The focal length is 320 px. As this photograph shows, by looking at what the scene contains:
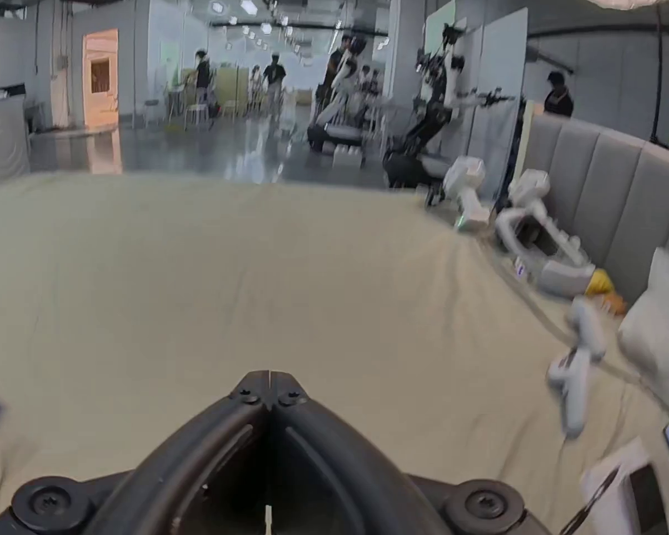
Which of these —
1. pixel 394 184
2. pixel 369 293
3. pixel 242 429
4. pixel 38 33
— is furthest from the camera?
pixel 38 33

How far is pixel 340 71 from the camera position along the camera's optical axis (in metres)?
3.326

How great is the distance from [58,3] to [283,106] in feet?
18.834

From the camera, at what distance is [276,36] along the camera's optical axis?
5300mm

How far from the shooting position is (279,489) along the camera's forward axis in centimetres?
8.1

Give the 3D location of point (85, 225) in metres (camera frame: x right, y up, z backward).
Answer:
(-0.541, 0.082, -0.537)

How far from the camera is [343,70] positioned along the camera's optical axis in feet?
10.877

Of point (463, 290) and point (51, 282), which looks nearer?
point (51, 282)

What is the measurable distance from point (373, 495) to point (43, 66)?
8.042 m

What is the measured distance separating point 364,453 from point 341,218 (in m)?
0.706

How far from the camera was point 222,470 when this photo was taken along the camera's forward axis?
0.208 feet

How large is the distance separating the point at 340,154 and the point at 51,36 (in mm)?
6713

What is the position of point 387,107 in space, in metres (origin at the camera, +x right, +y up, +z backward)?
(0.723, 1.964, -3.605)

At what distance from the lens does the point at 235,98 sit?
547.2 cm

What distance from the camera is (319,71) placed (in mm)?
5530

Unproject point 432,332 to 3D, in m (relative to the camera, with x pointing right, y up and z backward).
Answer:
(0.144, -0.094, -0.445)

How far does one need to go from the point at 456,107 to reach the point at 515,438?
8.291 ft

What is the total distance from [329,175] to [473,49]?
2257mm

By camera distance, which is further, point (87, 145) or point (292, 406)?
point (87, 145)

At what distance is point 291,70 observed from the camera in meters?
5.501

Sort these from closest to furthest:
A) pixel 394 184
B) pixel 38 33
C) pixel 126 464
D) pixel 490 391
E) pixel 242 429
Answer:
pixel 242 429
pixel 126 464
pixel 490 391
pixel 394 184
pixel 38 33

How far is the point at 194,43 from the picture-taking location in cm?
511.2

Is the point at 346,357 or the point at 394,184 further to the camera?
the point at 394,184
